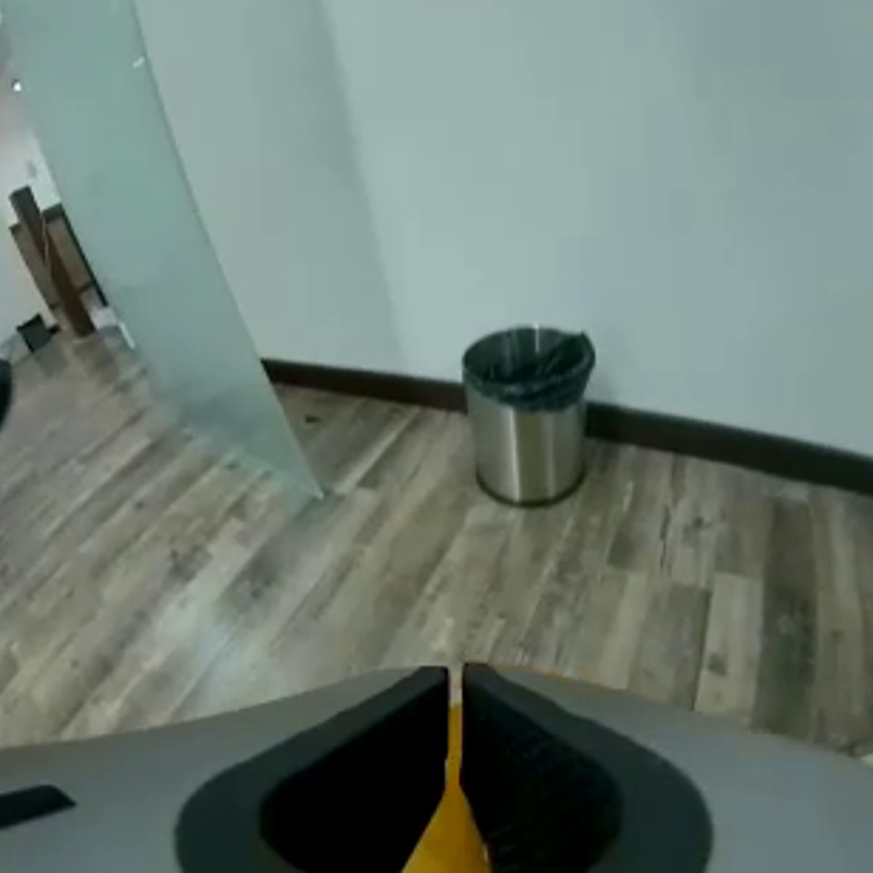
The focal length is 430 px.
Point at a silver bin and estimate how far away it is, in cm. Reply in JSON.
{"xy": [534, 423], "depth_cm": 75.7}
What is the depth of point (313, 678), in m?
0.671
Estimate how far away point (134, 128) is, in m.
0.524
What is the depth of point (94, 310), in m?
2.760
